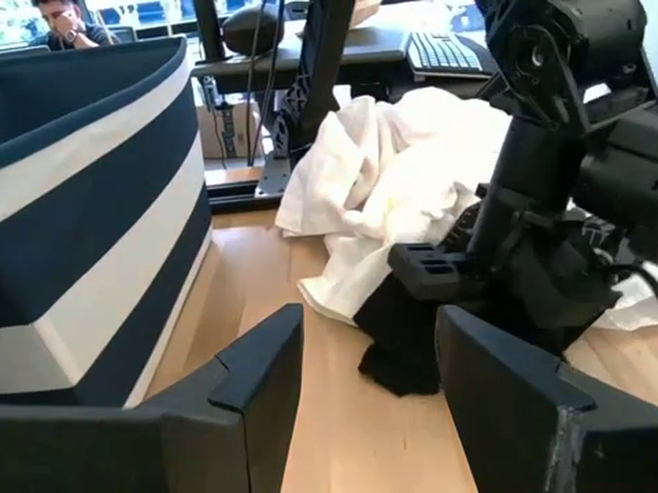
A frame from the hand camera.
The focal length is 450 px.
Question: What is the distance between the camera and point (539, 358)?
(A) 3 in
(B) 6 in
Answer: A

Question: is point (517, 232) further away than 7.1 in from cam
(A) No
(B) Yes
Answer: B

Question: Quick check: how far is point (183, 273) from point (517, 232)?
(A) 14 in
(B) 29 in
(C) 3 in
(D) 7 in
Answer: A

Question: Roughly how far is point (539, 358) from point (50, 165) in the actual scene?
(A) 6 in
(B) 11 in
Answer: B

